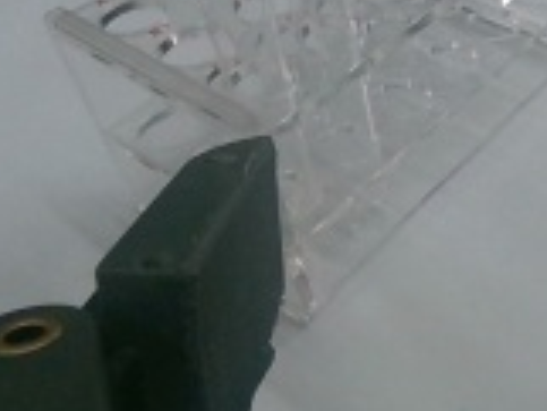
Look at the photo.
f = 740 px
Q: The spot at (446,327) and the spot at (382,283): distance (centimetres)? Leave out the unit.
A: 2.4
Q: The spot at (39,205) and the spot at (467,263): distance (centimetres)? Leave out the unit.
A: 14.3
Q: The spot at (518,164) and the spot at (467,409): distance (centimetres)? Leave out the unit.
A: 9.0
